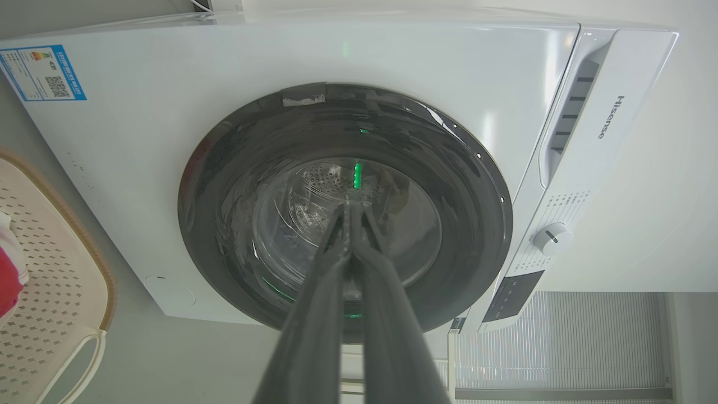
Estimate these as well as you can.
Prompt: How much distance separates the camera from the point at (568,138)? Reply in plain English.
Response: It's roughly 14.4 in from the lens.

Prompt: I'm wondering how far the point at (568,138) is from the point at (88,336). Reply in plain English.
Response: The distance is about 28.6 in.

Prompt: What's the straight distance from the point at (497,212) over to the point at (453,310)? Reply in plain English.
Response: Approximately 8.3 in.

Prompt: Give me the range from the camera to the point at (453,310). Reply in plain English.
Response: The point at (453,310) sits about 19.3 in away.

Prompt: Work out how far the point at (518,38) is from the camera's viewpoint. Reply in plain English.
Response: About 11.4 in.

Prompt: Which is closer: the point at (488,271), the point at (497,212)? Reply in plain English.
Response: The point at (497,212).

Prompt: How distant is the point at (518,38) from the point at (488,271)? Reply in plain English.
Response: I'd say 13.2 in.

